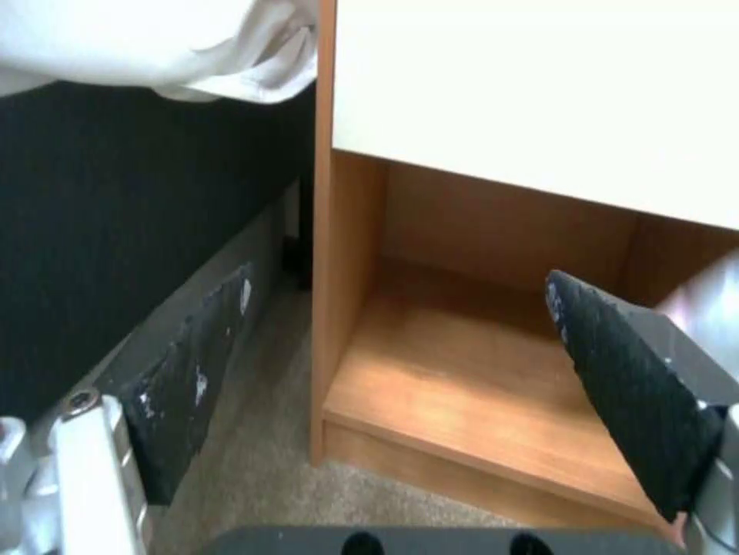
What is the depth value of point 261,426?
0.471 meters
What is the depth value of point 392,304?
0.562 meters
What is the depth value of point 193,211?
0.340 meters
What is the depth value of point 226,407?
0.487 meters
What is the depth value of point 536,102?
0.249 meters
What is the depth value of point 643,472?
0.083 meters
